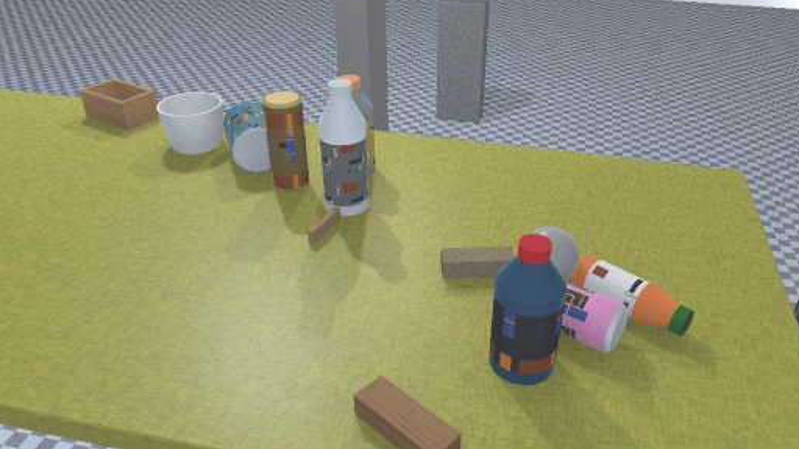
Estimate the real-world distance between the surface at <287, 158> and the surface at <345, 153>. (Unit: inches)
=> ~5 in
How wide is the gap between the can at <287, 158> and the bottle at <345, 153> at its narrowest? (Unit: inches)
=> ~2 in
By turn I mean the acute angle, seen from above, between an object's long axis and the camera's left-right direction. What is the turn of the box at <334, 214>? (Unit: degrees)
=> ~64°
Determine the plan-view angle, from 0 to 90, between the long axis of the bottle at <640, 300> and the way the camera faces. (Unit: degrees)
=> ~44°
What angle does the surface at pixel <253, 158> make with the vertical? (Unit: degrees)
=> ~0°
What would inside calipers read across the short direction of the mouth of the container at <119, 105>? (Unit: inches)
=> ~2 in
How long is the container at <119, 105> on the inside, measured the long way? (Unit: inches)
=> ~4 in
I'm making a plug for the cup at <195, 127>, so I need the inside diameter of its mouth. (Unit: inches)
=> ~4 in
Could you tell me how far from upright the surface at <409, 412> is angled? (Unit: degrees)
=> ~90°
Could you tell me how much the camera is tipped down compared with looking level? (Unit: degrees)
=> ~33°
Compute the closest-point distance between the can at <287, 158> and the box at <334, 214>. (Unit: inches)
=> ~4 in
